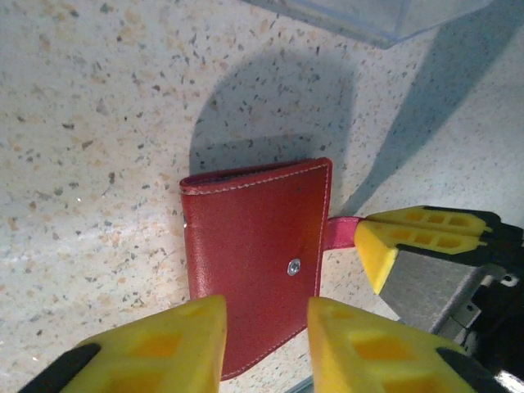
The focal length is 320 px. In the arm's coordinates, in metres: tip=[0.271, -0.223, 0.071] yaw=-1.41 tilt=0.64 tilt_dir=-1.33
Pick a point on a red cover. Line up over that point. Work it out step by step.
Red cover: at (257, 219)
Spot straight below the gripper: (201, 247)
Gap right in the image: about 0.026 m
Gap up in the image: about 0.005 m
Image right, in the arm's axes = (cos(yaw), sin(yaw)) = (cos(-1.41), sin(-1.41)) = (0.160, -0.987)
Image up, in the arm's axes = (-sin(yaw), cos(yaw)) = (0.987, 0.160)
Move = gap right * image right + gap up * image up = 0.026 * (0.160, -0.987) + 0.005 * (0.987, 0.160) = (0.009, -0.025) m
New position = tip + move = (0.271, -0.223) + (0.009, -0.025) = (0.280, -0.248) m
Distance to move = sqrt(0.009^2 + (-0.025)^2) = 0.027 m
Already lined up (within 0.02 m)? 0.027 >= 0.02, so no
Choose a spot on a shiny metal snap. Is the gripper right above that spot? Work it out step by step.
Shiny metal snap: at (293, 268)
Spot straight below the gripper: (201, 247)
Gap right in the image: about 0.046 m
Gap up in the image: about -0.029 m
Image right, in the arm's axes = (cos(yaw), sin(yaw)) = (cos(-1.41), sin(-1.41)) = (0.160, -0.987)
Image up, in the arm's axes = (-sin(yaw), cos(yaw)) = (0.987, 0.160)
Move = gap right * image right + gap up * image up = 0.046 * (0.160, -0.987) + (-0.029) * (0.987, 0.160) = (-0.021, -0.050) m
New position = tip + move = (0.271, -0.223) + (-0.021, -0.050) = (0.250, -0.273) m
Distance to move = sqrt((-0.021)^2 + (-0.050)^2) = 0.054 m
Lined up (within 0.02 m)? 0.054 >= 0.02, so no
